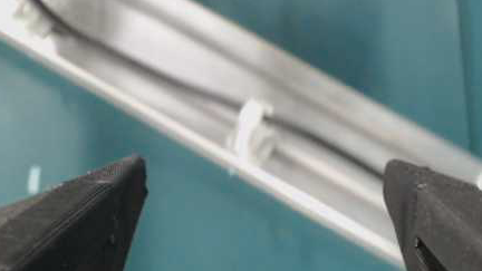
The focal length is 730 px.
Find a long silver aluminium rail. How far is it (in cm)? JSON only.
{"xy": [156, 27], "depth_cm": 35.6}
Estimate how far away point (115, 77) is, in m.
0.345
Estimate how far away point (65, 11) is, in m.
0.355
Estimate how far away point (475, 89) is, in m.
0.378
